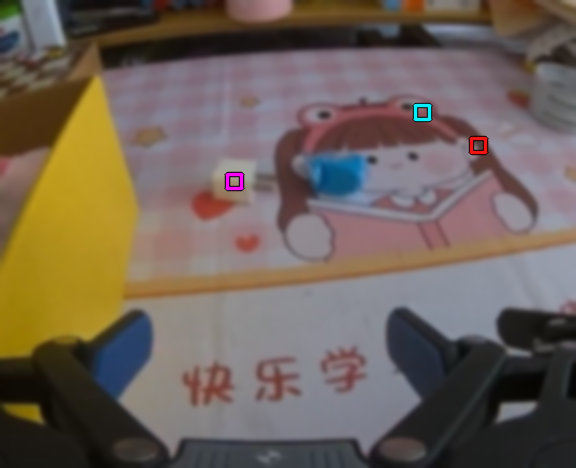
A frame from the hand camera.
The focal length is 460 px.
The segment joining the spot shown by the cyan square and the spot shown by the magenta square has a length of 216 millimetres.
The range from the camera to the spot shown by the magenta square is 327 millimetres.
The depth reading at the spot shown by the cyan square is 427 millimetres.
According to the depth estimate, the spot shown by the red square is 385 millimetres from the camera.
